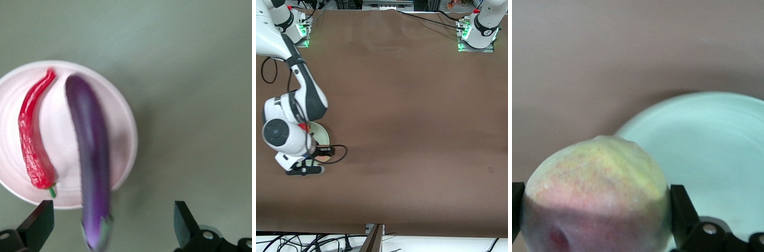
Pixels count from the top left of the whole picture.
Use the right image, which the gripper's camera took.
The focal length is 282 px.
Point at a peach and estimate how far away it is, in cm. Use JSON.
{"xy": [595, 195], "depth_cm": 12.2}
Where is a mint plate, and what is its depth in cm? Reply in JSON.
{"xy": [748, 162], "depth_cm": 27.1}
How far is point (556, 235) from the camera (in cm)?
12.1
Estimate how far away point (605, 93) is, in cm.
27.3
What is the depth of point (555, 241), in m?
0.121
